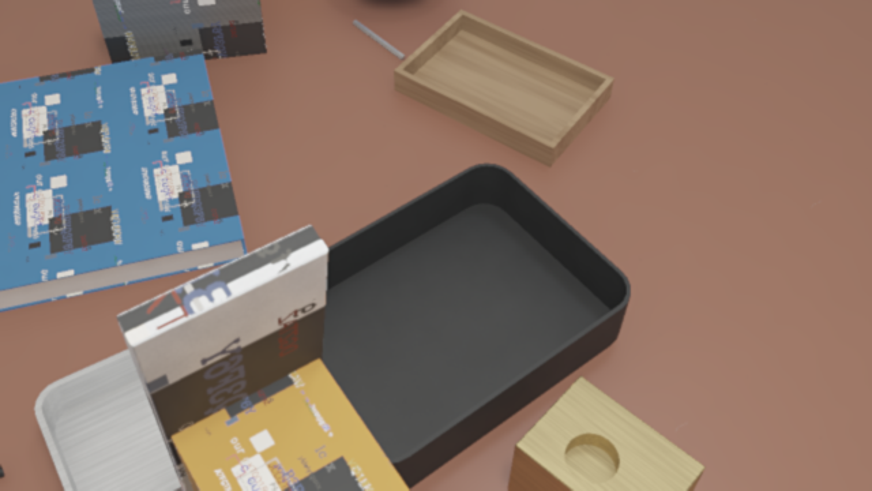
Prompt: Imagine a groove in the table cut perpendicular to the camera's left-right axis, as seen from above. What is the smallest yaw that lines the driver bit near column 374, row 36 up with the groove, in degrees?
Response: 45 deg

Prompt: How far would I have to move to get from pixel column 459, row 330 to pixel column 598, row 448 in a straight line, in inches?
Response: 4.2 in

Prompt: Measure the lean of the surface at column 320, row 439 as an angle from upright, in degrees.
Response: 90 deg

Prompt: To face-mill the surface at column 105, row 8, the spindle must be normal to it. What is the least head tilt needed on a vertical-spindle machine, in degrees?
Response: 90 deg

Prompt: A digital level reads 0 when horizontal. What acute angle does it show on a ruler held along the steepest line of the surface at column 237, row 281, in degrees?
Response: 11 deg

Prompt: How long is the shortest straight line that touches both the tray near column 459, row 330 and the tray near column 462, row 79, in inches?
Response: 1.8 in

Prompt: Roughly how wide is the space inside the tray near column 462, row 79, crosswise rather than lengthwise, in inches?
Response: 2.7 in

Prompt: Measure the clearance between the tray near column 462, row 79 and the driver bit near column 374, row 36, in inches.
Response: 0.5 in

